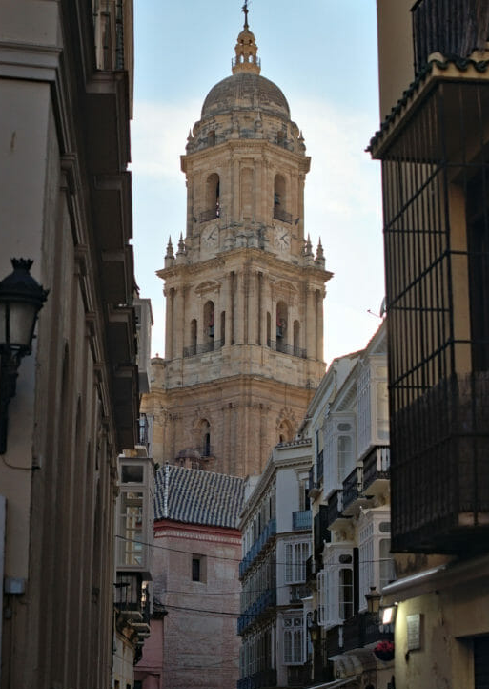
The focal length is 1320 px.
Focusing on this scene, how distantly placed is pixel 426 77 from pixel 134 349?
1055 cm

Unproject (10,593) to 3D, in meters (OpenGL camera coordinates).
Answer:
(-1.57, -1.67, -8.85)

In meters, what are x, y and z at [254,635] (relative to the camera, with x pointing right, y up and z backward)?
(0.45, -13.75, -62.29)

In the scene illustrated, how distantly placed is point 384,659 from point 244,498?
189 feet

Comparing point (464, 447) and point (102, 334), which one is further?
point (102, 334)

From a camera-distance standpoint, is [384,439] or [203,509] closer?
[384,439]

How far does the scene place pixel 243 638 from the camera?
219 feet

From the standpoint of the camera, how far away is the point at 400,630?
13.8m

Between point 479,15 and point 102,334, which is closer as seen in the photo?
point 479,15

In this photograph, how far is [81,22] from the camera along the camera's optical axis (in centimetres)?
1075

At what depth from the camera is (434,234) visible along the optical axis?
40.1 ft

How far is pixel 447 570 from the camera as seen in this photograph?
39.0ft

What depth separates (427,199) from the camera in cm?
1257

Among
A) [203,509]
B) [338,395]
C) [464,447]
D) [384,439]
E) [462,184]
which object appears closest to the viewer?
[464,447]

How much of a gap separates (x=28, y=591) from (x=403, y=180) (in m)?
6.07

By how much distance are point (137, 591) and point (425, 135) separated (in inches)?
920

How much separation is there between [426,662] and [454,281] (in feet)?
12.3

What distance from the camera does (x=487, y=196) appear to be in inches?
474

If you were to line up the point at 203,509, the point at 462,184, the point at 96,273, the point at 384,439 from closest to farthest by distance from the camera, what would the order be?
the point at 462,184
the point at 96,273
the point at 384,439
the point at 203,509

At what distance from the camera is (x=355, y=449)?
37.8 metres

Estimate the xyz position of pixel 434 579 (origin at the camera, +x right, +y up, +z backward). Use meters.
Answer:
(1.79, -2.21, -12.37)

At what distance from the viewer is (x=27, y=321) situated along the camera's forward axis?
8.81 meters

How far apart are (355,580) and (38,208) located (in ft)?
97.8
